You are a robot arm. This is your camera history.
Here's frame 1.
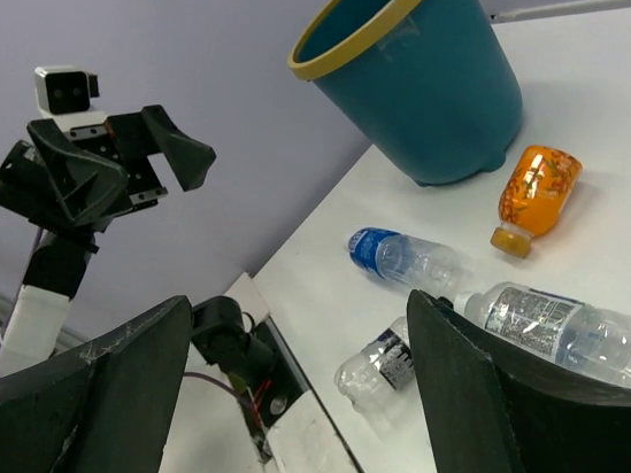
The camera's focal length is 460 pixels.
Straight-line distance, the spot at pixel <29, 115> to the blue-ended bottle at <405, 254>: 617 millimeters.
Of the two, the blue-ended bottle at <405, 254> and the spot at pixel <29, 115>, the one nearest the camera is the blue-ended bottle at <405, 254>.
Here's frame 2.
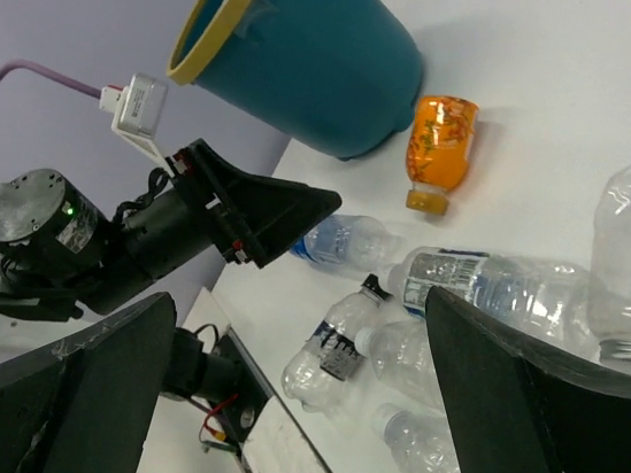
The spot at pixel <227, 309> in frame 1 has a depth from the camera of 626 millimeters.
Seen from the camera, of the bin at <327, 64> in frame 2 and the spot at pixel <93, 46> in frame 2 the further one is the spot at pixel <93, 46> in frame 2.
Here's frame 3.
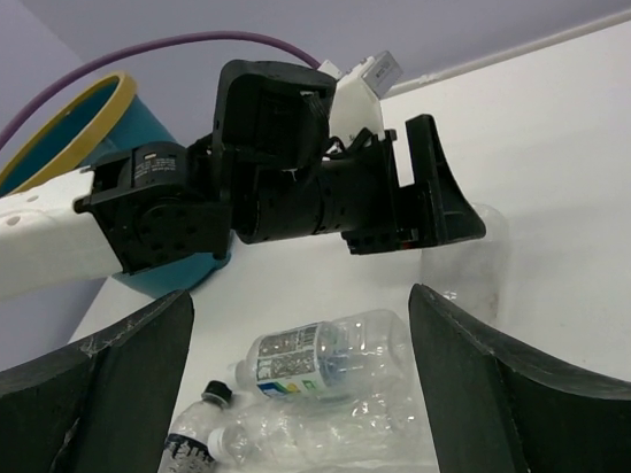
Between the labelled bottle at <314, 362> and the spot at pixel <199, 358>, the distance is 241 millimeters.
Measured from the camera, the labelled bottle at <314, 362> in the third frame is 406 millimeters away.
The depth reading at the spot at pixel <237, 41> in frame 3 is 803 millimeters.
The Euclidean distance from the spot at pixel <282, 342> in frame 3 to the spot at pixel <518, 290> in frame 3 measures 226 millimeters.
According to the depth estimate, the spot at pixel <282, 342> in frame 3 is 439 millimeters from the camera.
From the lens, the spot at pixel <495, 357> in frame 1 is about 86 millimeters away.
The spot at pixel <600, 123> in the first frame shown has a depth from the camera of 547 millimeters.
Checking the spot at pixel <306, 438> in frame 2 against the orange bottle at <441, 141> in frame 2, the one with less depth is the orange bottle at <441, 141> in frame 2.
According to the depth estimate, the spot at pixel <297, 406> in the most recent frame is 429 millimeters from the camera.
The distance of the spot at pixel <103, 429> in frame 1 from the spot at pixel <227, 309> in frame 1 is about 550 millimeters.
